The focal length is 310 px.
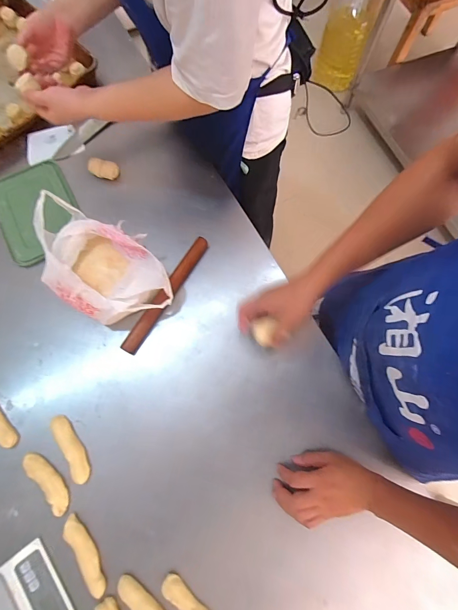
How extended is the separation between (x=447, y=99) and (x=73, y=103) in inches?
67.36

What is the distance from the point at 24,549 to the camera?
0.50 metres

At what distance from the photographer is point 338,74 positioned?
1662 mm

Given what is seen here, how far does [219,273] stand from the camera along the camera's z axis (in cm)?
66.4

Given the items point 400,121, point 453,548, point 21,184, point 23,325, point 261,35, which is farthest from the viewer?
point 400,121

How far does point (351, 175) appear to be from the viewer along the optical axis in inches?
60.53

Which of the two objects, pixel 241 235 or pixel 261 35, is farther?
pixel 241 235

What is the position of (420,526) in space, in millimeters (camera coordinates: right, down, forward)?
(261, 302, 425)

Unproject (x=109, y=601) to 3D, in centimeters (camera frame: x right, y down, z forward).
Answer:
(-18.6, 46.2, 48.4)

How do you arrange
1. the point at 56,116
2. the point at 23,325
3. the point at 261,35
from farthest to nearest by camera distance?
1. the point at 23,325
2. the point at 56,116
3. the point at 261,35

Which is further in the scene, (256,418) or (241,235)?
(241,235)

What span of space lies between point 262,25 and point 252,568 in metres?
0.88

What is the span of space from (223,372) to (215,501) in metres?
0.22

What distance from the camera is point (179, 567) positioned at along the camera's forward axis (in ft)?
1.67

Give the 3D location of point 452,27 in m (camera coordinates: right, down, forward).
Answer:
(1.110, -1.381, 1.549)

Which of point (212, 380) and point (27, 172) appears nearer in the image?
point (212, 380)

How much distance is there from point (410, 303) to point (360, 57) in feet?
6.08

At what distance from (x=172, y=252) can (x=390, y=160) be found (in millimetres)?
1366

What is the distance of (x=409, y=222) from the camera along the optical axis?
1.452 feet

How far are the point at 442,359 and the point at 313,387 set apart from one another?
308mm

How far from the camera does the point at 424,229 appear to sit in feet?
1.49

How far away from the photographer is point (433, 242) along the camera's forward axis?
1.897 ft

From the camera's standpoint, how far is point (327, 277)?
0.48m
